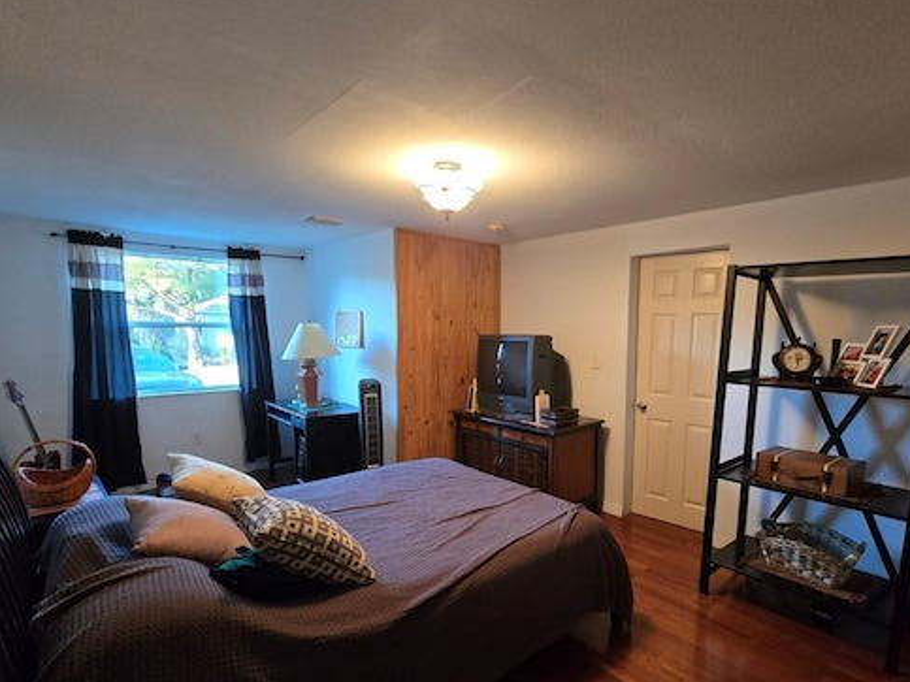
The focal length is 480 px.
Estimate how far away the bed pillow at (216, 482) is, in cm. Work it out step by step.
Edges: (167, 460), (266, 492)
Real size ≈ 40.7 cm
Size in pixels = √((266 - 167)² + (492 - 460)²) = 104 px
Distance from the camera = focal length · real size / size in pixels = 480 · 40.7 / 104 = 187.8 cm
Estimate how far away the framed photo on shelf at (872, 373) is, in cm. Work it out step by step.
Edges: (879, 357), (864, 389)
Real size ≈ 16.5 cm
Size in pixels = √((879 - 864)² + (389 - 357)²) = 35 px
Distance from the camera = focal length · real size / size in pixels = 480 · 16.5 / 35 = 226.3 cm
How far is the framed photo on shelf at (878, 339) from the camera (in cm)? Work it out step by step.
Edges: (863, 357), (898, 325)
Real size ≈ 22.6 cm
Size in pixels = √((898 - 863)² + (357 - 325)²) = 47 px
Distance from the camera = focal length · real size / size in pixels = 480 · 22.6 / 47 = 230.8 cm
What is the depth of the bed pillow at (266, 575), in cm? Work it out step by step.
Edges: (237, 548), (327, 591)
Real size ≈ 30.2 cm
Size in pixels = √((327 - 237)² + (591 - 548)²) = 100 px
Distance from the camera = focal length · real size / size in pixels = 480 · 30.2 / 100 = 145.0 cm
